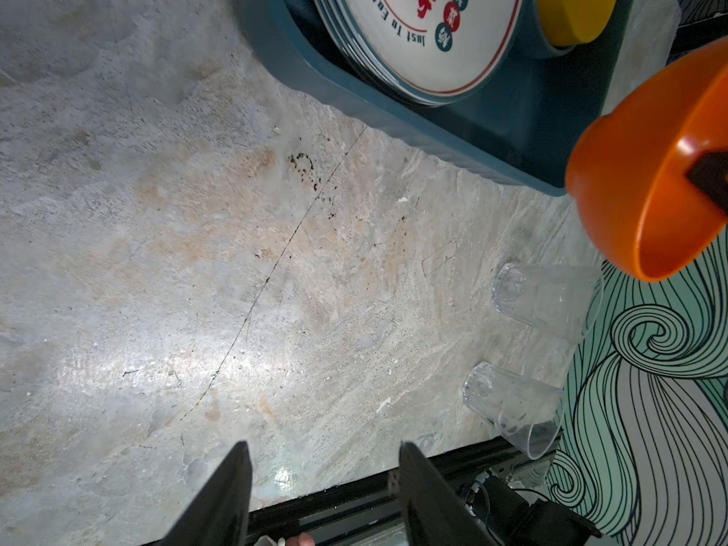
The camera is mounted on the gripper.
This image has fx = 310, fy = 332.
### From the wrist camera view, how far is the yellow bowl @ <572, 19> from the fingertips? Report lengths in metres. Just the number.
0.361

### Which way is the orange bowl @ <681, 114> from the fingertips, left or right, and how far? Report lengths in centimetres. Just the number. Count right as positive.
16.5

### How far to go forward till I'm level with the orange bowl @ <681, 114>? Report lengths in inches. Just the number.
3.7

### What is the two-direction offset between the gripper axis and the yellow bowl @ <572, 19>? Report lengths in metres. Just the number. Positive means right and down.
(0.208, -0.154)

